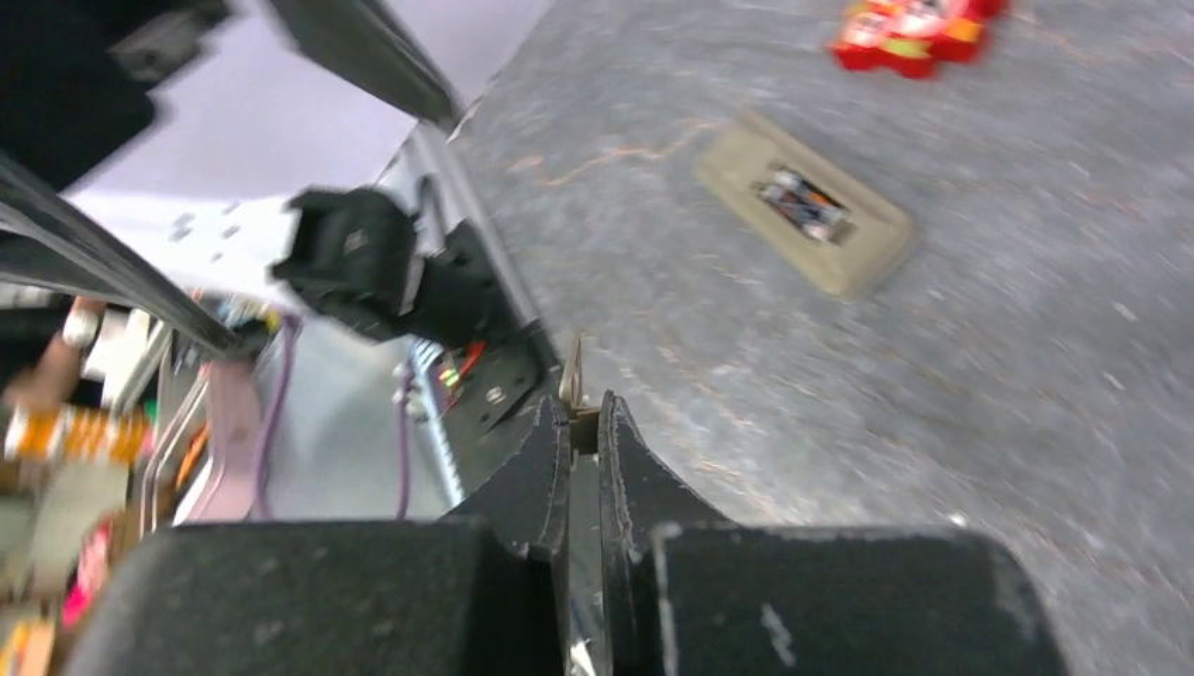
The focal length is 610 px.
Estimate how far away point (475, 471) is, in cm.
42.9
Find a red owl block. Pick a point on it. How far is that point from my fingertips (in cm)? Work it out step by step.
Where the fingertips would meet: at (588, 410), depth ≈ 14.9 cm
Red owl block: at (901, 34), depth ≈ 29.4 cm
Ahead = object depth - fingertip depth = 29.4 - 14.9 = 14.5 cm
Right of the fingertips ≈ 15.2 cm
Down from the fingertips ≈ -16.6 cm
Straight-line distance = √(ahead² + right² + down²) = √(14.5² + 15.2² + (-16.6)²) = 26.8 cm
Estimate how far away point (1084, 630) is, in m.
0.204
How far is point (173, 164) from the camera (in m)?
0.603
